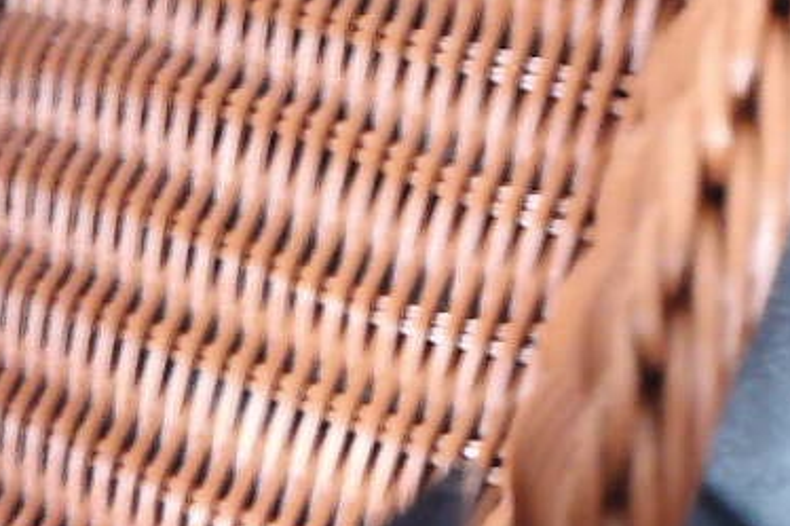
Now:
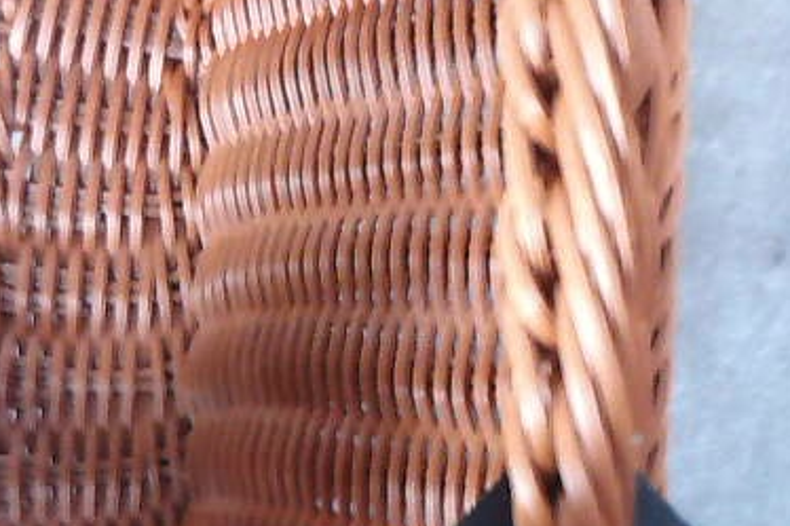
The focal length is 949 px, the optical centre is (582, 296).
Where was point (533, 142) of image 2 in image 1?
moved
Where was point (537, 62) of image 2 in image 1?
moved
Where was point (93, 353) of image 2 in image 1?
out of view
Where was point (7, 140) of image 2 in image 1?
out of view
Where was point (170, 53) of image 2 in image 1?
out of view
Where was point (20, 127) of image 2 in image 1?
out of view
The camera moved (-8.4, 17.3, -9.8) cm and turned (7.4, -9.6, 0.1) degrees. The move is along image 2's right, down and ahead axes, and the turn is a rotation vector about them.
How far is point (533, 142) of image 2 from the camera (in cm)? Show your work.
Match in image 1: it moved, so can't triangulate
Depth ≈ 10.1 cm
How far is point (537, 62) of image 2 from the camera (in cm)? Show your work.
Match in image 1: it moved, so can't triangulate
Depth ≈ 10.0 cm
